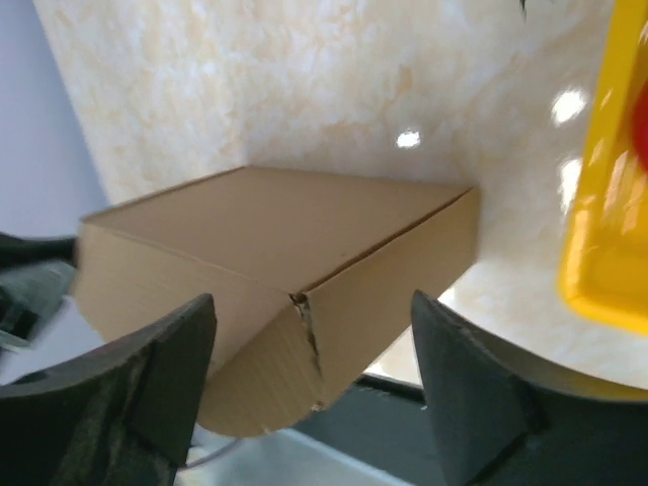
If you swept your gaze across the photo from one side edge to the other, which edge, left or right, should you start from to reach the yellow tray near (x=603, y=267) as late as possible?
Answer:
Left
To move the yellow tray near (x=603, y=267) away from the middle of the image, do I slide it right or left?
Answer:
Right
